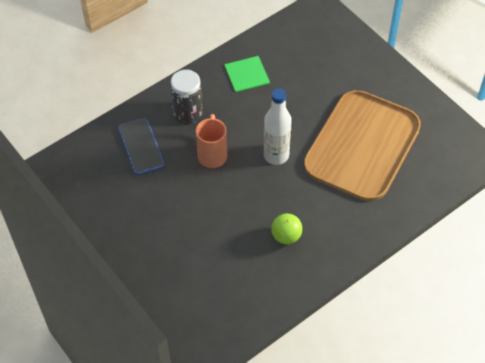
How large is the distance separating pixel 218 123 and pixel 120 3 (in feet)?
5.105

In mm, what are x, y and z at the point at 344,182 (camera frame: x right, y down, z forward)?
(237, 3, 2277)

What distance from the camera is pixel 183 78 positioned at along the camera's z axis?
2.289 meters

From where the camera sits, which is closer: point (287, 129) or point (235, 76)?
point (287, 129)

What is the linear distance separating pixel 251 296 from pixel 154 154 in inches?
17.14

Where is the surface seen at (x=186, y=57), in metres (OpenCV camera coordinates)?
(-0.209, -0.458, 3.617)

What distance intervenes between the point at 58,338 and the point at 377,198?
3.790 feet

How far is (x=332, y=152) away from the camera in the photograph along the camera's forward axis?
2.324 meters

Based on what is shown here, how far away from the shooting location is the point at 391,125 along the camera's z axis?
2.366 metres

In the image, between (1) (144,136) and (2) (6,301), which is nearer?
(1) (144,136)

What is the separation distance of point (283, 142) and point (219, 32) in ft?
5.019

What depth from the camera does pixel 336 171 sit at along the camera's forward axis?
229.4 cm

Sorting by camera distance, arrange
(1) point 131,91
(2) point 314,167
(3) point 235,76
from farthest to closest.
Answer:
(1) point 131,91 > (3) point 235,76 > (2) point 314,167

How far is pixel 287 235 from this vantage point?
214.5 centimetres

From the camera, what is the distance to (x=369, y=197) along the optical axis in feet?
7.358

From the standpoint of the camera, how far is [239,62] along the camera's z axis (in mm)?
2476

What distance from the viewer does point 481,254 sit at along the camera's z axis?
3.157 metres

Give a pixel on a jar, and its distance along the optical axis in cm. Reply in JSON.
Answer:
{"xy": [186, 97], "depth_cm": 228.2}

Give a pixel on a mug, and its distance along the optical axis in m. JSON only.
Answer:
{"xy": [211, 142], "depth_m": 2.220}
